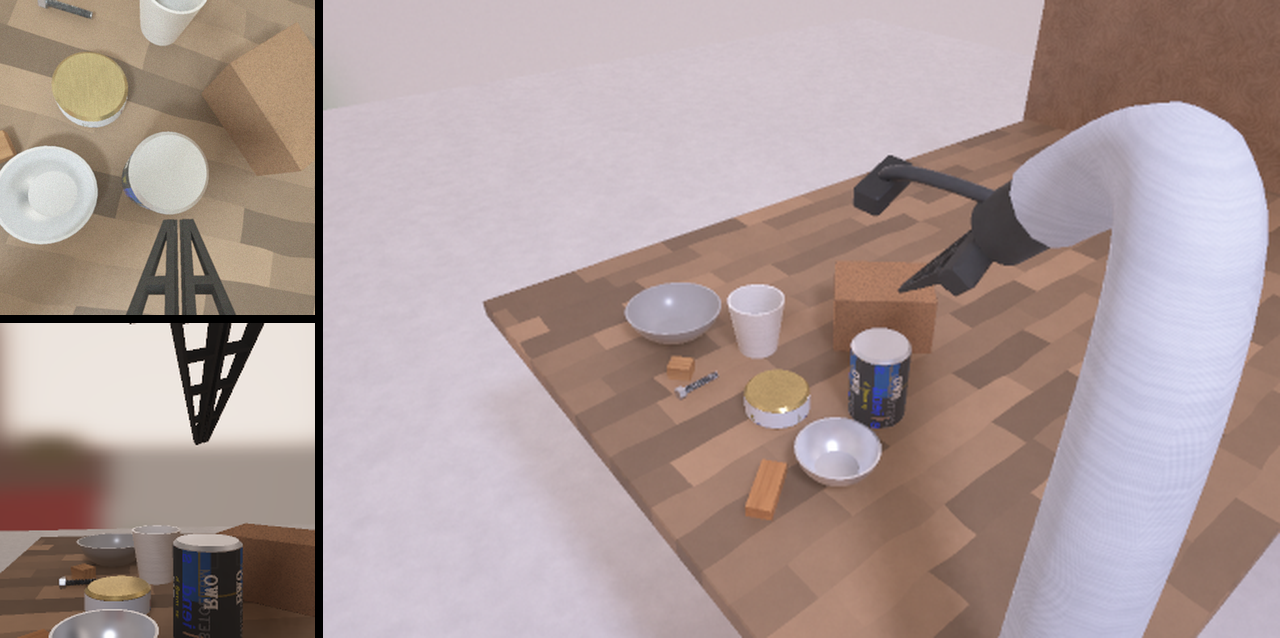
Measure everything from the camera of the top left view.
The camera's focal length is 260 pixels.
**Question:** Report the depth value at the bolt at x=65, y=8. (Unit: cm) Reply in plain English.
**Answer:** The camera sees the bolt at x=65, y=8 at a depth of 32.9 centimetres.

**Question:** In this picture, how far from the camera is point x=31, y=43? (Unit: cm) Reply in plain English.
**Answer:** From the lens, point x=31, y=43 is about 32.5 centimetres away.

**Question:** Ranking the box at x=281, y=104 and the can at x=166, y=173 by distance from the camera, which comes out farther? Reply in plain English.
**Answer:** Of the box at x=281, y=104 and the can at x=166, y=173, the one sitting further away is the box.

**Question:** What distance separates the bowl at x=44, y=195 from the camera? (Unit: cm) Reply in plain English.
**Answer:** The camera is separated from the bowl at x=44, y=195 by 30.1 centimetres.

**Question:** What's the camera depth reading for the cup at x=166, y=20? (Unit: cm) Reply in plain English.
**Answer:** In camera coordinates, the cup at x=166, y=20 has a depth of 29.3 centimetres.

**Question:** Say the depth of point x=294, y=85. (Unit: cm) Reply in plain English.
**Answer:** Point x=294, y=85 sits 28.7 centimetres from the camera.

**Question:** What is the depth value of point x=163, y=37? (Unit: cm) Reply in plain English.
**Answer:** Measured from the camera, point x=163, y=37 is 33.5 centimetres away.

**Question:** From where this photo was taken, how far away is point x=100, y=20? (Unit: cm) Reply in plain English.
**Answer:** The distance between the lens and point x=100, y=20 is 34.7 centimetres.

